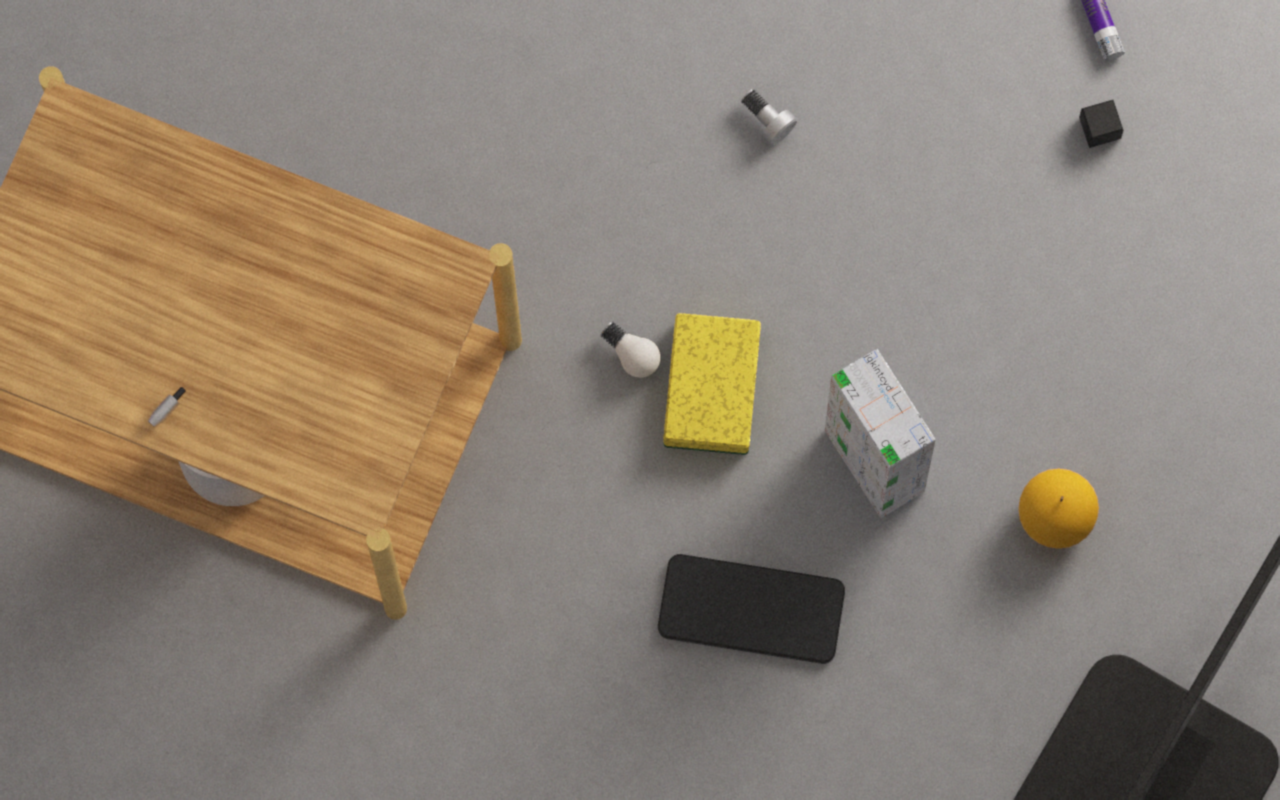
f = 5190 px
Could a parallel gripper set to 0.1 feet close around the phone at (751,608)?
No
How far into the scene is the plug at (165,408), counting from the camera in feet?
12.9
Okay, and how long is the phone at (751,608) in feet?
0.5
